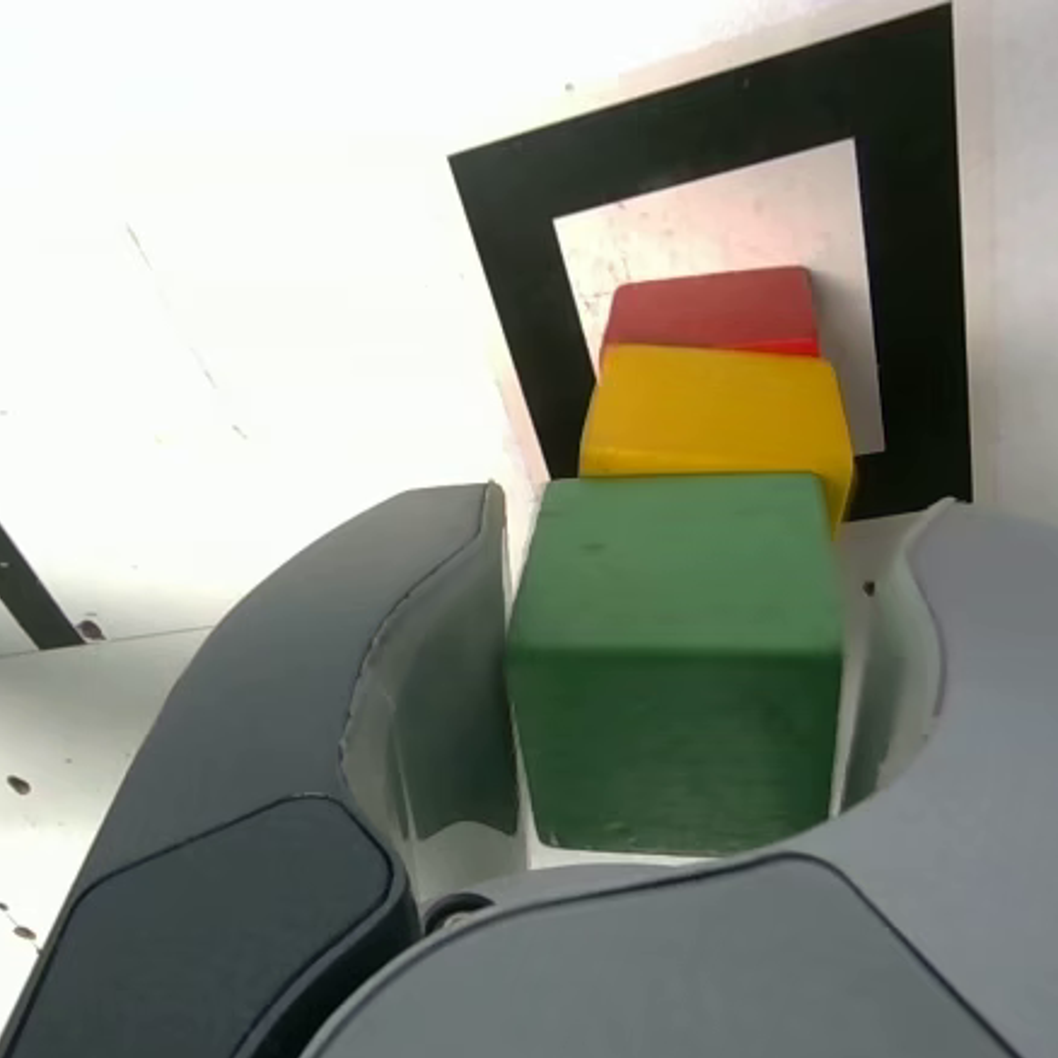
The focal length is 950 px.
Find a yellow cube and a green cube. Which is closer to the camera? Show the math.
Yellow cube: pixel (672, 411), depth ~ 15.1 cm
Green cube: pixel (677, 614), depth ~ 11.2 cm
Comparison: 11.2 < 15.1
Answer: green cube
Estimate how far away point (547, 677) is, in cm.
11.3
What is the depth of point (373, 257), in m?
0.214
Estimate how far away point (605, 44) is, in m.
0.180
